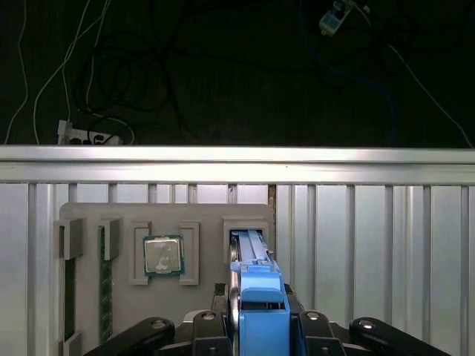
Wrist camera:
> Ignore everything else; how wide is the square chip? Tell me briefly.
Somewhere near 3.5 cm.
> Camera-to-square chip range? Tell me briefly.
Close to 27.2 cm.
